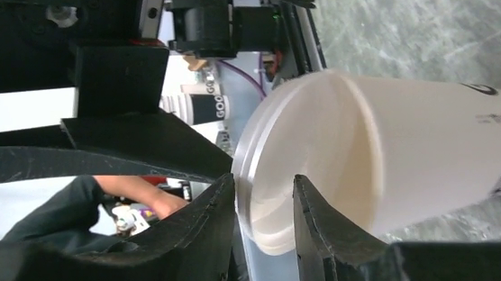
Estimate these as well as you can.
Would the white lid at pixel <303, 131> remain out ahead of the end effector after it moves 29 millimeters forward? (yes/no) no
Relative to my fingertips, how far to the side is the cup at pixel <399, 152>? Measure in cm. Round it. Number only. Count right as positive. +5
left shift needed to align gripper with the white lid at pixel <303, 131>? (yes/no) no
